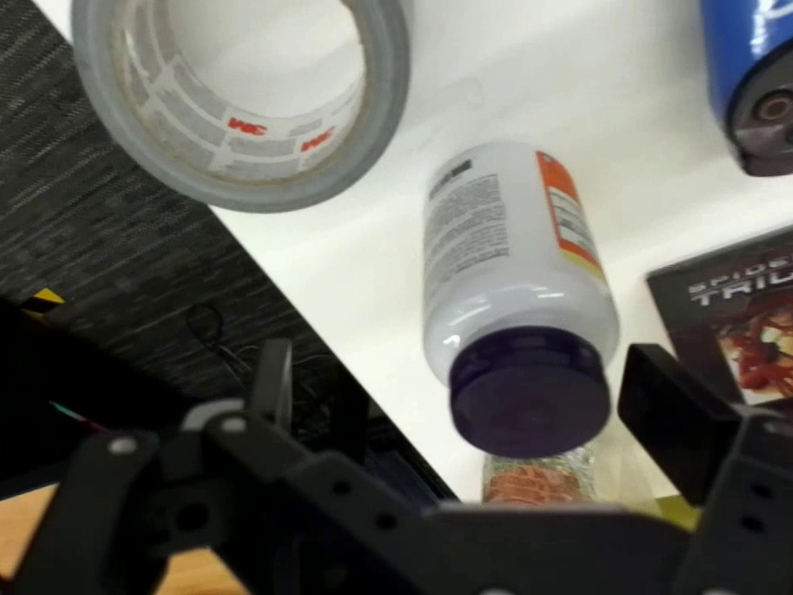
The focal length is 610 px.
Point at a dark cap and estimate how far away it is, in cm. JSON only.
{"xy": [529, 395], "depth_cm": 17.4}
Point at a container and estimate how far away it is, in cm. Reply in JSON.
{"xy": [515, 240], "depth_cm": 18.7}
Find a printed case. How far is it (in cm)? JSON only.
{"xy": [776, 340], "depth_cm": 23.5}
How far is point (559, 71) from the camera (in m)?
0.222
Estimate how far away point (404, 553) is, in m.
0.076
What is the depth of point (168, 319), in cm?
144.3
